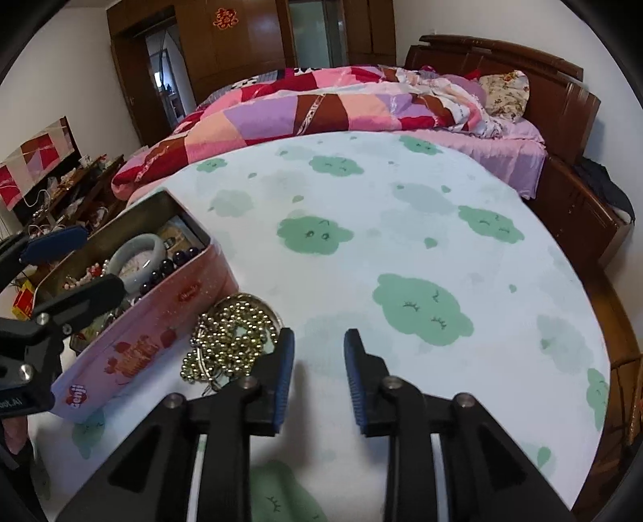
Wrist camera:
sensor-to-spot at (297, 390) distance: 12.6 centimeters
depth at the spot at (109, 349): 10.8 centimeters
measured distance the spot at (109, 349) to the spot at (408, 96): 114.9 centimeters
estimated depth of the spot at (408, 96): 76.9 centimeters
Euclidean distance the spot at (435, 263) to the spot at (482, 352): 7.4 centimeters
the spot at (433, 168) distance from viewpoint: 24.8 centimeters
